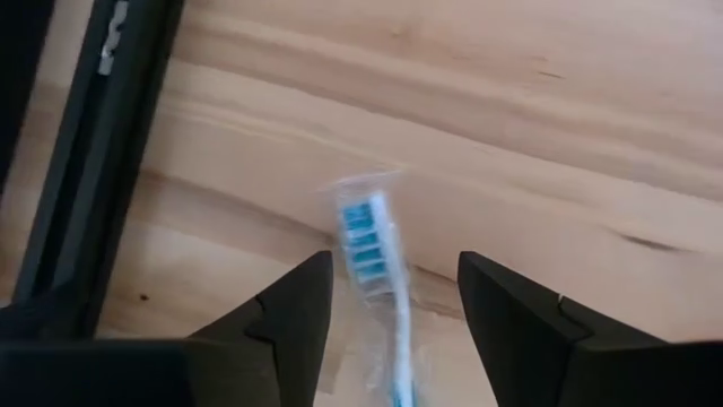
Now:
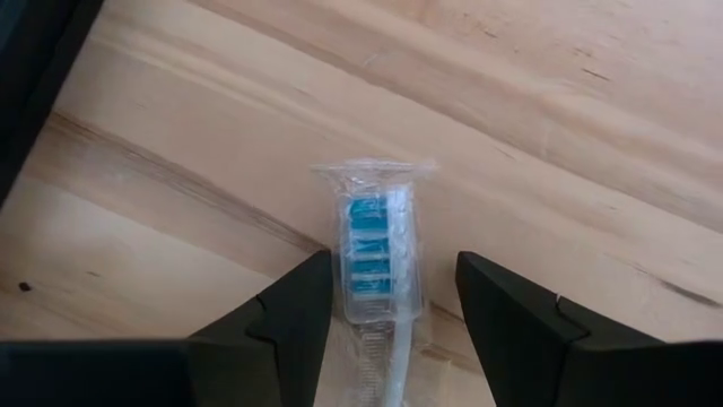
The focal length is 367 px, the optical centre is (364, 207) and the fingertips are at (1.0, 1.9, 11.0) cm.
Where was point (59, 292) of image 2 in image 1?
[167, 299]
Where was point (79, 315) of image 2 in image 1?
[185, 315]
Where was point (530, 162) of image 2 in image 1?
[502, 154]
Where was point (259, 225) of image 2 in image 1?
[297, 231]
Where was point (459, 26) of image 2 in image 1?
[435, 55]
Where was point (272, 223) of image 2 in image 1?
[306, 228]
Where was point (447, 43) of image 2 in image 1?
[427, 70]
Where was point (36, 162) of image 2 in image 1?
[136, 209]
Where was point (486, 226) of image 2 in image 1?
[470, 209]
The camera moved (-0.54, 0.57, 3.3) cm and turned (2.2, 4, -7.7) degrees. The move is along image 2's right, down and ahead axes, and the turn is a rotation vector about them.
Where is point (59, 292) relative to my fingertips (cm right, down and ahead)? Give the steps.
Match in image 1: (167, 299)
Lens distortion: small
With the camera's turn undone = (167, 299) rotated by (-2.2, -4, 7.7) degrees = (118, 288)
Disparity in x = 118 − 59 = 59 px
Pixels from centre = 118 − 364 = -246 px
Depth = (focal length × move right − pixels from centre × move ahead) / disparity = (367 × (-0.54) − (-246) × 3.3) / 59 = (-198.18 − (-811.8)) / 59 = 613.62 / 59 = 10.4 cm
Right of the camera ≈ -8.8 cm
Down from the camera ≈ 2.4 cm
Offset = (right, down, depth) − fingertips = (-8.8, 2.4, 10.4) − (1.0, 1.9, 11.0) = (-9.8, 0.5, -0.6) cm
Would the fingertips close on that exact spot? no
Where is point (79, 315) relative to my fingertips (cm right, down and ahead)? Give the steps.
Match in image 1: (185, 315)
Lens distortion: small
With the camera's turn undone = (185, 315) rotated by (-2.2, -4, 7.7) degrees = (135, 307)
Disparity in x = 135 − 79 = 56 px
Pixels from centre = 135 − 364 = -229 px
Depth = (focal length × move right − pixels from centre × move ahead) / disparity = (367 × (-0.54) − (-229) × 3.3) / 56 = (-198.18 − (-755.7)) / 56 = 557.52 / 56 = 10.0 cm
Right of the camera = (x − centre x) × depth / focal length = (79 − 364) × 10.0 / 367 = -7.8 cm
Down from the camera = (y − centre y) × depth / focal length = (315 − 207) × 10.0 / 367 = 2.9 cm
Offset = (right, down, depth) − fingertips = (-7.8, 2.9, 10.0) − (1.0, 1.9, 11.0) = (-8.8, 1.0, -1.0) cm
Would the fingertips close on that exact spot? no
